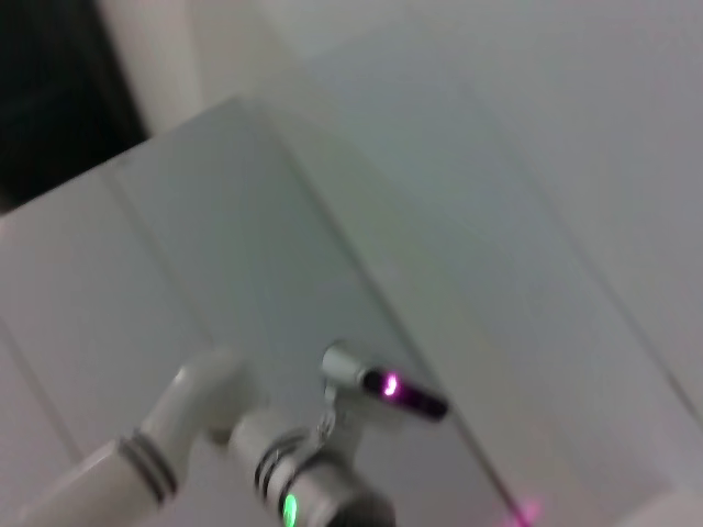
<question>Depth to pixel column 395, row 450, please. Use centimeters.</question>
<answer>About 139.6 centimeters</answer>
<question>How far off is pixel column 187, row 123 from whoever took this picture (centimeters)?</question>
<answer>About 144.5 centimeters</answer>
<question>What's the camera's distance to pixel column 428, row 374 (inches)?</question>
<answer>About 55.3 inches</answer>
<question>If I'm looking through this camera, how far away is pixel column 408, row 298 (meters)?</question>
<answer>About 1.238 meters</answer>
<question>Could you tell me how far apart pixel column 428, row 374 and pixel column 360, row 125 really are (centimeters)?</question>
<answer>About 61.7 centimeters</answer>
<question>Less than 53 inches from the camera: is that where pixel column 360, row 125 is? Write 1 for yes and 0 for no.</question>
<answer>1</answer>
